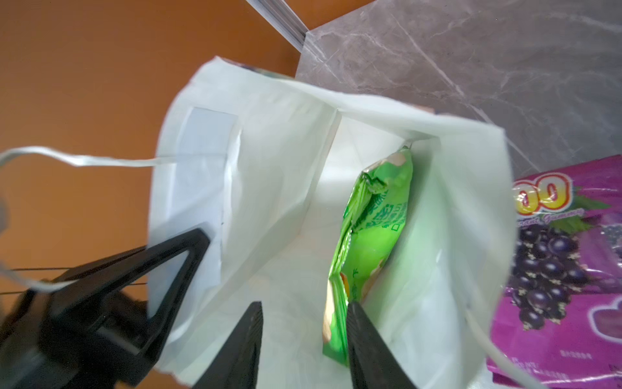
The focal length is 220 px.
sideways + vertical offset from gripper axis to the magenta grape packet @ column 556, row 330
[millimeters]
Move 198 mm right and 82 mm down.
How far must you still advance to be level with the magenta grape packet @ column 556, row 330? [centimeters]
4.7 cm forward.
